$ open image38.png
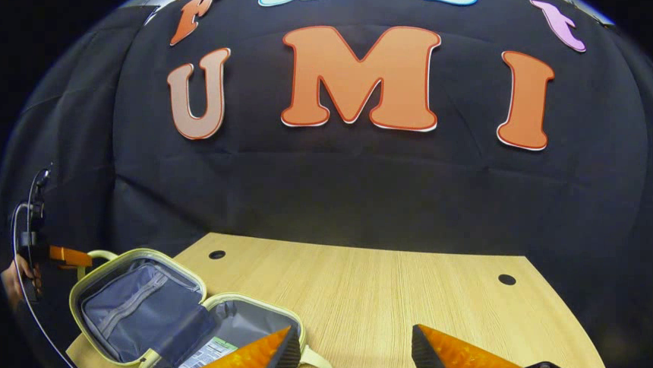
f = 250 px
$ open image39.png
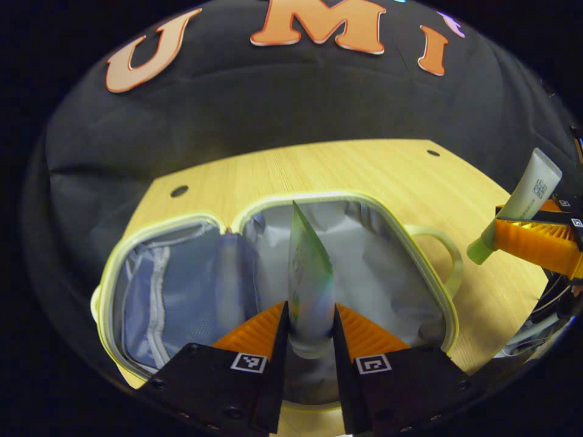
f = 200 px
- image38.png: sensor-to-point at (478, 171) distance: 0.492m
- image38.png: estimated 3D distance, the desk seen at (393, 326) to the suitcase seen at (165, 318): 0.457m
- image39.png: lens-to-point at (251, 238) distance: 0.277m
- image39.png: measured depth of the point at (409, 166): 0.461m
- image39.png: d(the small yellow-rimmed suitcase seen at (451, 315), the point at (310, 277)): 0.171m
